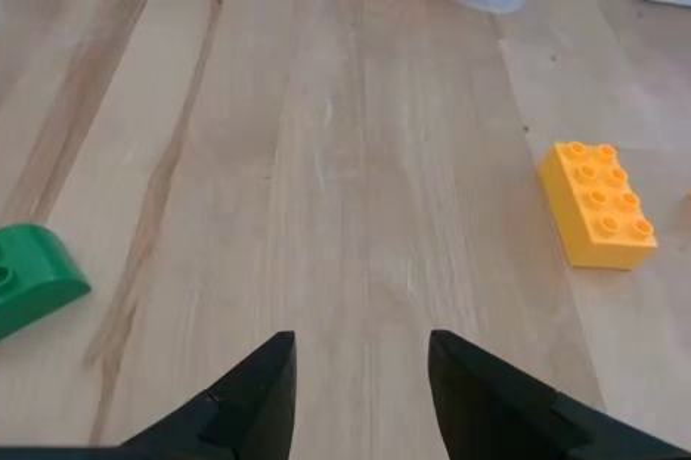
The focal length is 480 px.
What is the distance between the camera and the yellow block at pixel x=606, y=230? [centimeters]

Roughly 19.6 centimeters from the viewpoint.

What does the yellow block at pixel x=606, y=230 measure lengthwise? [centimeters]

6.4 centimeters end to end.

